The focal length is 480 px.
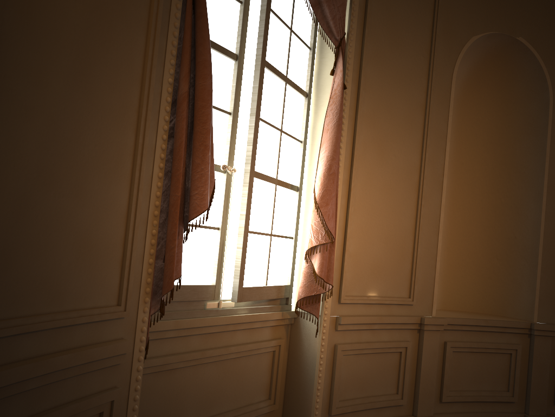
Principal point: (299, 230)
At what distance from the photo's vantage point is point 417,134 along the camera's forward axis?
11.4 ft

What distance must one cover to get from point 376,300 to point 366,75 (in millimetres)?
1504

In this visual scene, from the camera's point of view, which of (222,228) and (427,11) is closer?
(222,228)

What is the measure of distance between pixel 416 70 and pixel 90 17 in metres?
2.48

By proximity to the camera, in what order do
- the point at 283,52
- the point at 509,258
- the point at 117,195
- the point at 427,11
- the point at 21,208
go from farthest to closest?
1. the point at 509,258
2. the point at 427,11
3. the point at 283,52
4. the point at 117,195
5. the point at 21,208

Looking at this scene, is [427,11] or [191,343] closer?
[191,343]

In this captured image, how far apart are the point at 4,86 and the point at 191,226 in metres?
1.24

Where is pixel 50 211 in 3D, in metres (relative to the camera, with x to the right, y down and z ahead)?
(-0.76, -0.06, 1.47)

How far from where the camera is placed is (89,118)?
1.59 meters

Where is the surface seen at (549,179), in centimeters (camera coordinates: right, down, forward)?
(202, -41, 388)

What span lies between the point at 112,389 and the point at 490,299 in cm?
332

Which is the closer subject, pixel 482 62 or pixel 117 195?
pixel 117 195

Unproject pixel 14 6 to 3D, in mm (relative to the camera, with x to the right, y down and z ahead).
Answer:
(-762, -599, 1284)

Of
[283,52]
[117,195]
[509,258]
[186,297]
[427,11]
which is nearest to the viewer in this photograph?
[117,195]

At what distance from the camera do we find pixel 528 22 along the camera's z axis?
3.88 m

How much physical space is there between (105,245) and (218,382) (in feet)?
4.14

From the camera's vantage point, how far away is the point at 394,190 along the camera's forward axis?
11.1 ft

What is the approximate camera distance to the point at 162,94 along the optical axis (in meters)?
1.93

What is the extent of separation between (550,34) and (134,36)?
3.52 meters

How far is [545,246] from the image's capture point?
152 inches

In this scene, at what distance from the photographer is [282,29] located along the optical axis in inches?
112

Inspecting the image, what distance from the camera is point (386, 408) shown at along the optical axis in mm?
3364

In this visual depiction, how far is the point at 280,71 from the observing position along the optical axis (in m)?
2.84
